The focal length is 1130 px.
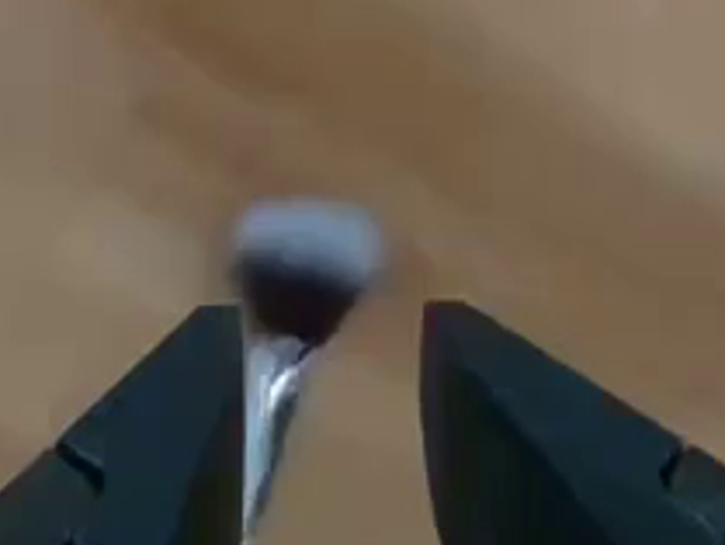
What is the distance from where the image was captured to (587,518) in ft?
0.229

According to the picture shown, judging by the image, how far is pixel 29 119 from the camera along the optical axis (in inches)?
7.70

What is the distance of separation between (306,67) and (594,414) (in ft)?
0.430

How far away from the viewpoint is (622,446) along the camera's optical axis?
0.079 m

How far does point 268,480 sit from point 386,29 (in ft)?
0.295

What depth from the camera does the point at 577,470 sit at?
75 mm

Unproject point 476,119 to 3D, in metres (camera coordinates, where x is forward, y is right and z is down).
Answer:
(0.213, 0.021, -0.029)

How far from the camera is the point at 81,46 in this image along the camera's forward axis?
7.63 inches

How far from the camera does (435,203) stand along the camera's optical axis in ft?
0.708

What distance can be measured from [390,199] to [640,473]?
14.2 centimetres

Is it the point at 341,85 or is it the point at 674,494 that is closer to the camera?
the point at 674,494

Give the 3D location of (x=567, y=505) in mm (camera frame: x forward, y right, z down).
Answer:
(73, 12, 14)

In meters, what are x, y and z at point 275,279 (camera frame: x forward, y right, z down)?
(0.213, -0.017, 0.001)

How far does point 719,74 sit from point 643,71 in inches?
0.60

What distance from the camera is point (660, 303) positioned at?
0.231 meters

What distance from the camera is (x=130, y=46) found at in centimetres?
19.6

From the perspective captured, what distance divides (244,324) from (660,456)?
14.3 cm

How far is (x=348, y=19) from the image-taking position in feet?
0.664
